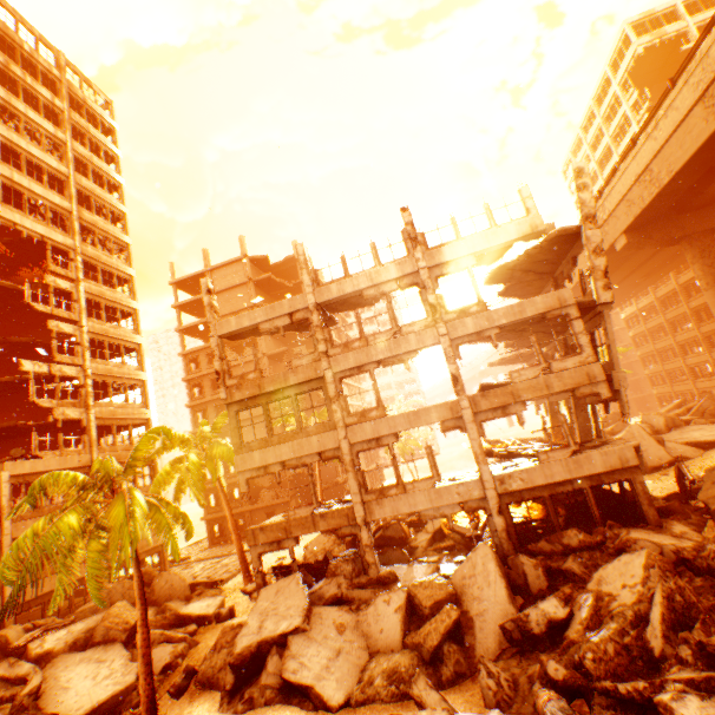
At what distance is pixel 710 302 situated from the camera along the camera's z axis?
2450 centimetres

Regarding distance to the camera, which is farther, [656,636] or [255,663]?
[255,663]

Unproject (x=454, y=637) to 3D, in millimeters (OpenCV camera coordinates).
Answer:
(2780, 7967, 10768)

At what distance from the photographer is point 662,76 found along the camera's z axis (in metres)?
44.5

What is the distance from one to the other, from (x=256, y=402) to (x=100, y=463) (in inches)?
233

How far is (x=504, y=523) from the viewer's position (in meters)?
13.5

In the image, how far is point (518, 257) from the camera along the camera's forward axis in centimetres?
1753

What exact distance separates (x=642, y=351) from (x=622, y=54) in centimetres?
3793

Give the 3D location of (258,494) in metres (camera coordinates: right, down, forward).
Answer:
(-11.06, 15.47, 42.79)

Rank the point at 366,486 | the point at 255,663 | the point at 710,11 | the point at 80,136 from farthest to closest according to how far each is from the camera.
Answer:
the point at 710,11
the point at 80,136
the point at 366,486
the point at 255,663

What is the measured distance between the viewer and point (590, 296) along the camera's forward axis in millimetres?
15323

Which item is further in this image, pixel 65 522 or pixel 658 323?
pixel 658 323

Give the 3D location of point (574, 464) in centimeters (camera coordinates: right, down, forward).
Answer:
(767, 377, 1330)

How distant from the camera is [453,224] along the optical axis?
52.1 ft

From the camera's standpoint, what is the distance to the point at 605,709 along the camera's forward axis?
666 cm

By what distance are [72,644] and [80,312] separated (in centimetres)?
1930

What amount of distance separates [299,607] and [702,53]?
88.3ft

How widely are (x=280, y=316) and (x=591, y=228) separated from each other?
13.3 meters

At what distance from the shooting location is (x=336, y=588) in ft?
46.4

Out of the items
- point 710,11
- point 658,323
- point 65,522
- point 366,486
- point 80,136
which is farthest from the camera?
point 658,323

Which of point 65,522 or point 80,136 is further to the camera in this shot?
point 80,136

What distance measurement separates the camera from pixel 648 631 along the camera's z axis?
7785mm

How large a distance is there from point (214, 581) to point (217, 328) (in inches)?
605
